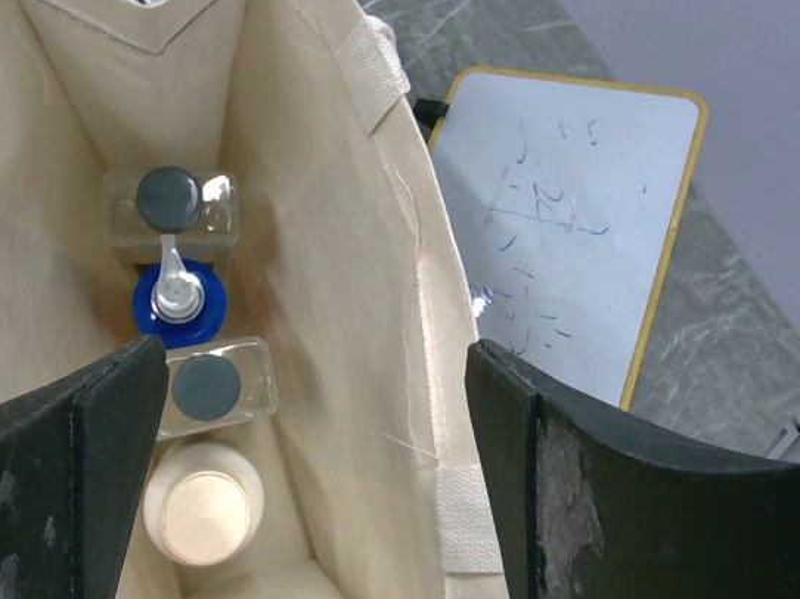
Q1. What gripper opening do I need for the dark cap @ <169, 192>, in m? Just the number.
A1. 0.034

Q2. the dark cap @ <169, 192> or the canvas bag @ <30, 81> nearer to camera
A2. canvas bag

